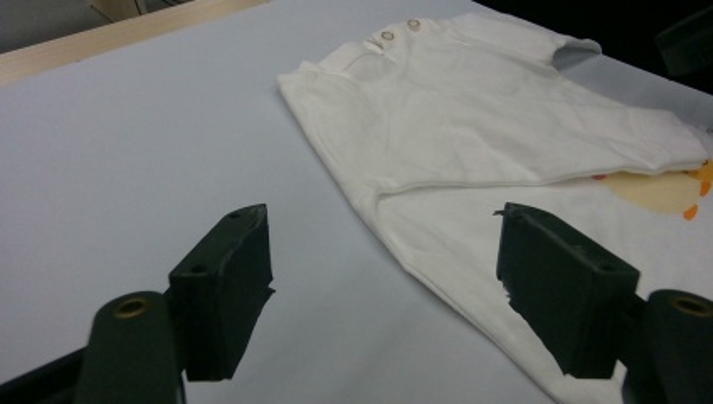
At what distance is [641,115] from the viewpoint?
305mm

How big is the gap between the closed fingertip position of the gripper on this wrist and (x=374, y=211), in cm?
11.1

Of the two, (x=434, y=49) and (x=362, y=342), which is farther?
(x=434, y=49)

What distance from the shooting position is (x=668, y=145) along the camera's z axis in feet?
0.94

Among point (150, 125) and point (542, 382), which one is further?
point (150, 125)

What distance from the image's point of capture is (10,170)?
0.767 feet

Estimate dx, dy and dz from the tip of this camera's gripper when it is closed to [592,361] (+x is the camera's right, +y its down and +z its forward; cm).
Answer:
(3.7, 2.4, -4.2)

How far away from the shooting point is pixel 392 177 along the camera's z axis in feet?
0.80

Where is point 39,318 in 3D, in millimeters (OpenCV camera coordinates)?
(-155, 57, 177)

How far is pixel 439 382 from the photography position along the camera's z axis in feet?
0.56

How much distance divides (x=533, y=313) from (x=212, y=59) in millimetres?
339

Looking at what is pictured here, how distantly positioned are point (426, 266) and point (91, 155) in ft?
0.77

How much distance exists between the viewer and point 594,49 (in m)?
0.38

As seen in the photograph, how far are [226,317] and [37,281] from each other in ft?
0.61

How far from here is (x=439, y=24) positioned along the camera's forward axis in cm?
37.7

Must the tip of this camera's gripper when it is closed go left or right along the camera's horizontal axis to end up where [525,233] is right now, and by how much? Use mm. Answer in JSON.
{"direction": "right", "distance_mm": 32}

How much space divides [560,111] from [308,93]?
8.31 inches

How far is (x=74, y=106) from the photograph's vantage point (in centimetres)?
27.8

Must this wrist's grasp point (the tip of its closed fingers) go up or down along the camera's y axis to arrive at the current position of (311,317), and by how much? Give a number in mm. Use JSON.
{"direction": "down", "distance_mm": 51}

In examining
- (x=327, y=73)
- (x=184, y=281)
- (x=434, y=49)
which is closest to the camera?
(x=184, y=281)

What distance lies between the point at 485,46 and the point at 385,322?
0.963 feet

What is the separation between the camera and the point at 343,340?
0.18m

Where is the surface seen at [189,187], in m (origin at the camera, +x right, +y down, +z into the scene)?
(-0.108, -0.010, 0.234)

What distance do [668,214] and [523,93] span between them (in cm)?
14.4

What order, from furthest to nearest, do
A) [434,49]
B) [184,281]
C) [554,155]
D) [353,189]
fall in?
[434,49] > [554,155] > [353,189] > [184,281]

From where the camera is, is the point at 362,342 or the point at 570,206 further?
the point at 570,206

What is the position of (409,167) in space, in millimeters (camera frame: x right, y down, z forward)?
(37, -24, 252)
